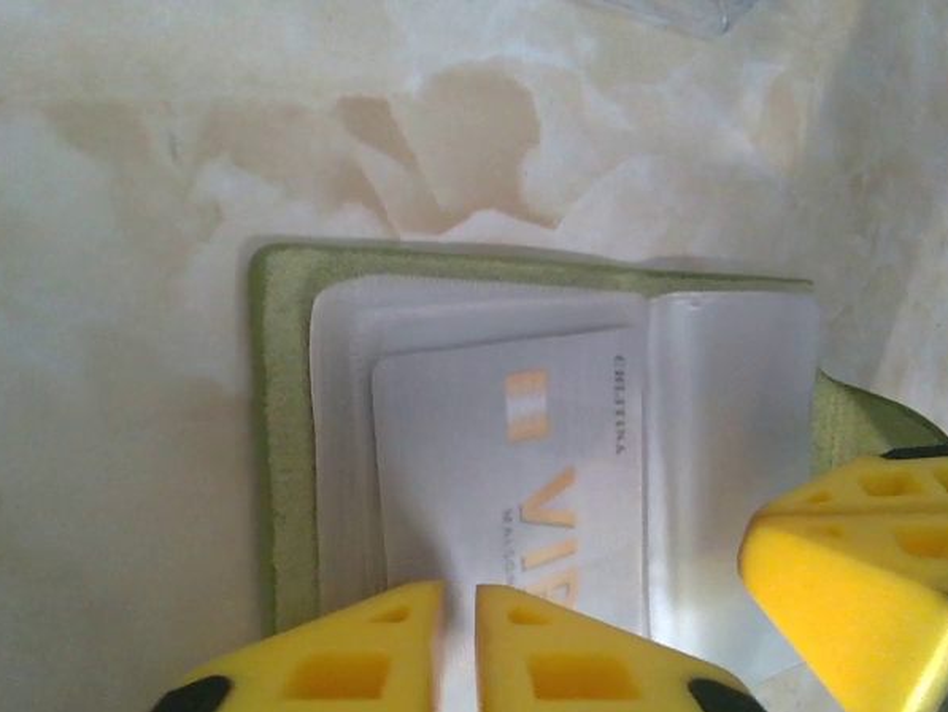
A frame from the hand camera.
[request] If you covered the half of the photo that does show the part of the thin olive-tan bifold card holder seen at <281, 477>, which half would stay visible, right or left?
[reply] Right
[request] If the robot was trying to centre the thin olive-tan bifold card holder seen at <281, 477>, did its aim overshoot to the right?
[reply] Yes
